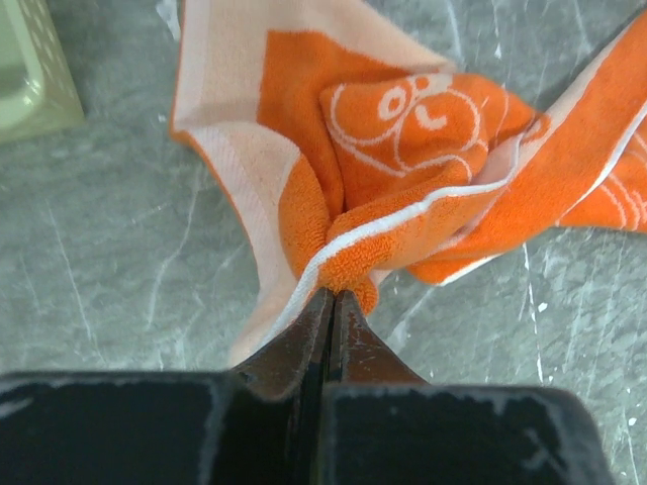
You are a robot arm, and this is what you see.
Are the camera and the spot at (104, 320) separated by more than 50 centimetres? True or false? False.
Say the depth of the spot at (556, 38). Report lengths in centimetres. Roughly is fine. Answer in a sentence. Along the camera's viewing axis, the spot at (556, 38) is 32 centimetres out.
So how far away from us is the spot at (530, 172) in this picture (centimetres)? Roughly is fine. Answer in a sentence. The spot at (530, 172) has a depth from the camera of 29 centimetres.
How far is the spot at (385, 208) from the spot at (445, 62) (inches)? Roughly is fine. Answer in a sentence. The distance from the spot at (385, 208) to the spot at (445, 62) is 7 inches.
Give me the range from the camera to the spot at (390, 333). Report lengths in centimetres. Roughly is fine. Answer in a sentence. The distance from the camera to the spot at (390, 333) is 31 centimetres.
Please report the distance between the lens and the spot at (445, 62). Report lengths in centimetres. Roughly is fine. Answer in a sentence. In camera coordinates, the spot at (445, 62) has a depth of 30 centimetres.
